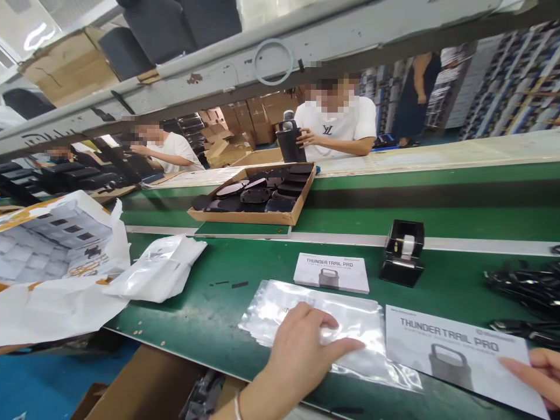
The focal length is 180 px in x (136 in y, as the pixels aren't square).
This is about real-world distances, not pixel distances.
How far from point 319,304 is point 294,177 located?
20.12 inches

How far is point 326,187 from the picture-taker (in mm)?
748

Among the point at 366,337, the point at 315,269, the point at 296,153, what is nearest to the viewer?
the point at 366,337

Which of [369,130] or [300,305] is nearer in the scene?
[300,305]

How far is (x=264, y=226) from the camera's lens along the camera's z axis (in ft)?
1.67

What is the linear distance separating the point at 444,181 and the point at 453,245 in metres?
0.42

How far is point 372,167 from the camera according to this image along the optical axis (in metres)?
0.77

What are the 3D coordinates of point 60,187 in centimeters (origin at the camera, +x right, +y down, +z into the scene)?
(-191.9, -26.7, 148.2)

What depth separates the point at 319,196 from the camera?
2.432 feet

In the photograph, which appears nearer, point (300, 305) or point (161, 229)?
point (300, 305)

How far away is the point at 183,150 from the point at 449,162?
1637 mm

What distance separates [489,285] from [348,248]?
0.687ft

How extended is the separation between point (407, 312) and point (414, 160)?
0.75 metres

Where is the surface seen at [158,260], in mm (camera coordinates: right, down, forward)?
(-278, 152, 401)

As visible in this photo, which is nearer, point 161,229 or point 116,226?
point 116,226

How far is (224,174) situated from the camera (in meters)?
1.12

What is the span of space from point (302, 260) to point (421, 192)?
0.55m

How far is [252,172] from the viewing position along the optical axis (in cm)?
85.6

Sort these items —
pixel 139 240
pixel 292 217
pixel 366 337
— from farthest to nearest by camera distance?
pixel 139 240, pixel 292 217, pixel 366 337

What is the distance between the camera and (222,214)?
509 millimetres

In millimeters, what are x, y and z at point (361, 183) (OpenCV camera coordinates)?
(306, -131, 710)

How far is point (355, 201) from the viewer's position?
2.281 feet

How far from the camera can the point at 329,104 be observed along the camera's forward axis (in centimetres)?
79.1
